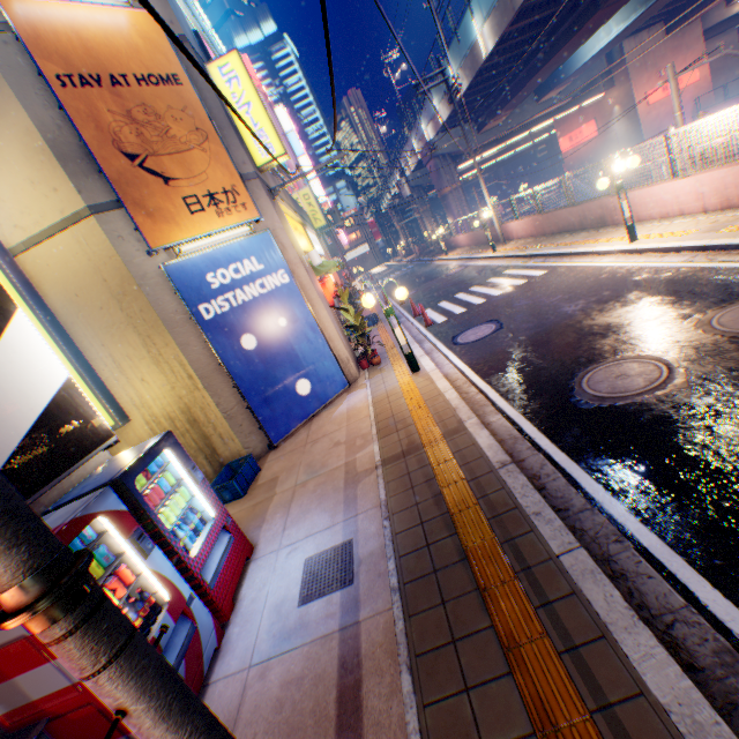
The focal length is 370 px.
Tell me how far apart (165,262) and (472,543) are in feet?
24.3

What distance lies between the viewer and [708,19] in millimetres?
30703

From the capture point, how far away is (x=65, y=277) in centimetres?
693

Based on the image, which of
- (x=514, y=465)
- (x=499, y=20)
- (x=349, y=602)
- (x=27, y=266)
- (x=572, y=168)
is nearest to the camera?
(x=349, y=602)

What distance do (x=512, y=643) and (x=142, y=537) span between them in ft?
10.9

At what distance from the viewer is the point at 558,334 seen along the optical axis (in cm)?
766

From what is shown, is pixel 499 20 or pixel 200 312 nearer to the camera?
pixel 200 312

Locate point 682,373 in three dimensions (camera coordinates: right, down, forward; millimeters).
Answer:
(4100, 53, 4832)

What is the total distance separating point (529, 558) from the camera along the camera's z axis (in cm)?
323

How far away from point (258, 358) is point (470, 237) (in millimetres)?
24069

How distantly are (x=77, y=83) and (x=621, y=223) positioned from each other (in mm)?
15082

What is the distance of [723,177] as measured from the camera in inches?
348

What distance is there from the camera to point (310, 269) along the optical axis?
422 inches

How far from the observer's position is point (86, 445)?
4.25 m

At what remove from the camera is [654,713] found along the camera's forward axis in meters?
2.06

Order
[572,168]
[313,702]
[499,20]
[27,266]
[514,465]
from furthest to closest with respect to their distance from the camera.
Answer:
[572,168]
[499,20]
[27,266]
[514,465]
[313,702]

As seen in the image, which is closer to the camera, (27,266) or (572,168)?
(27,266)

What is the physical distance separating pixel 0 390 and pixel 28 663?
2.45 meters

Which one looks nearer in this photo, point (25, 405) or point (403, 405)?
point (25, 405)

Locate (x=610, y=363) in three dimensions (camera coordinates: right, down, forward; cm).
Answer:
(379, -10, 582)

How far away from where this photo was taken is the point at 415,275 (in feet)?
101

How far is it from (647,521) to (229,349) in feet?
24.0

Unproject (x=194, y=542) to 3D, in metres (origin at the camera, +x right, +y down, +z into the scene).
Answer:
(-2.10, 2.07, 4.43)
